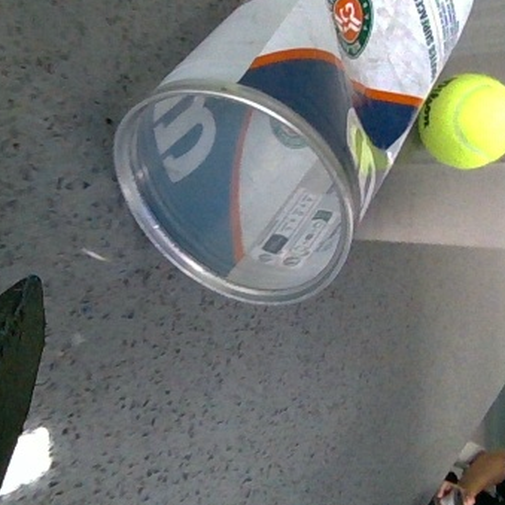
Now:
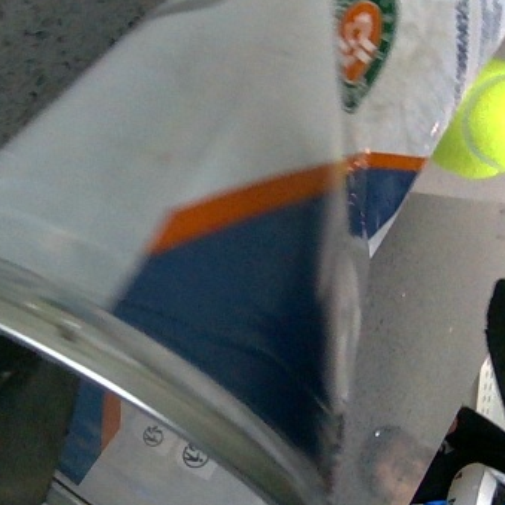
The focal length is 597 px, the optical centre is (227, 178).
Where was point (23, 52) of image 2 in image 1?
[176, 48]
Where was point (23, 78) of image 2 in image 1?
[176, 61]
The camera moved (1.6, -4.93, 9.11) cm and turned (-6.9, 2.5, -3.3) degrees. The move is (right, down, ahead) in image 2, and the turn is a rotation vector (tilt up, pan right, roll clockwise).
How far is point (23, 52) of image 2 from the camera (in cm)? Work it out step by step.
Match in image 1: (176, 48)
Lens distortion: small
With the camera's turn undone = (176, 48) rotated by (6.9, -2.5, 3.3) degrees = (157, -34)
Disparity in x = 157 - 23 = 134 px
Pixels from centre = 157 - 227 = -70 px
Depth = (focal length * move right - pixels from centre * move ahead) / disparity = (597 * 1.6 - (-70) * 9.11) / 134 = (955.2 - (-637.7)) / 134 = 1592.9 / 134 = 11.9 cm
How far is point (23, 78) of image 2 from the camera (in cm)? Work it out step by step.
Match in image 1: (176, 61)
Lens distortion: small
With the camera's turn undone = (176, 61) rotated by (6.9, -2.5, 3.3) degrees = (157, -20)
Disparity in x = 157 - 23 = 134 px
Pixels from centre = 157 - 227 = -70 px
Depth = (focal length * move right - pixels from centre * move ahead) / disparity = (597 * 1.6 - (-70) * 9.11) / 134 = (955.2 - (-637.7)) / 134 = 1592.9 / 134 = 11.9 cm
